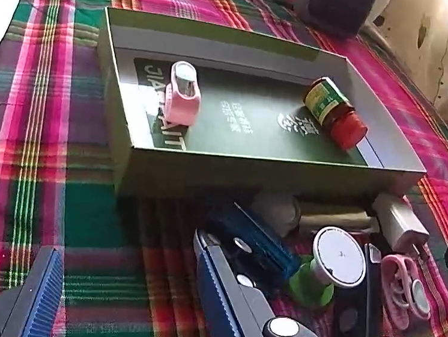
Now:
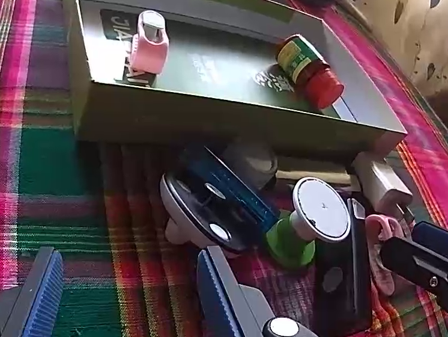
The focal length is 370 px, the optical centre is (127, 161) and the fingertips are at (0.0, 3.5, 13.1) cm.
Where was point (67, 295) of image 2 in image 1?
out of view
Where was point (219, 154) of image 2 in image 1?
[246, 207]
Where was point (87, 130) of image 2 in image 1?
[127, 188]
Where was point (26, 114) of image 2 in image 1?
[69, 169]
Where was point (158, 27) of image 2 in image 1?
[190, 80]
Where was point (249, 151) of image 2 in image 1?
[274, 201]
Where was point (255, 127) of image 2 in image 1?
[280, 178]
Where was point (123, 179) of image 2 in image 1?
[159, 233]
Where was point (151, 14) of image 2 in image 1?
[183, 66]
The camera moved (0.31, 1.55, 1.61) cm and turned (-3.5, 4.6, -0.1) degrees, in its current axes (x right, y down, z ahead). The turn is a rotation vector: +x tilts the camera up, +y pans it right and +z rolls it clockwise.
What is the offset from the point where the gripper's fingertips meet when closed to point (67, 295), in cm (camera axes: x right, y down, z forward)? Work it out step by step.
Match in image 1: out of view, so can't triangulate
Depth ≈ 12.7 cm
Right of the camera ≈ -2.2 cm
Down from the camera ≈ 4.9 cm
From the fingertips = (right, down, depth) - fingertips = (-2.2, 4.9, 12.7) - (0.0, 3.5, 13.1) = (-2.2, 1.4, -0.4) cm
Between the fingers? maybe
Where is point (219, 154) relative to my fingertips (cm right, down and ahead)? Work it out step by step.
Match in image 1: (246, 207)
Lens distortion: small
Corrected for the turn = (246, 207) rotated by (3.5, -4.6, 0.1) degrees = (213, 184)
Shift in y = 184 - 154 = 30 px
Pixels from centre = 184 - 161 = 23 px
Depth = (focal length * move down - pixels from centre * move ahead) / shift = (370 * 1.55 - 23 * 1.61) / 30 = (573.5 - 37.03) / 30 = 536.47 / 30 = 17.9 cm
Right of the camera ≈ 4.6 cm
Down from the camera ≈ -0.3 cm
From the fingertips = (right, down, depth) - fingertips = (4.6, -0.3, 17.9) - (0.0, 3.5, 13.1) = (4.6, -3.8, 4.8) cm
Between the fingers? no
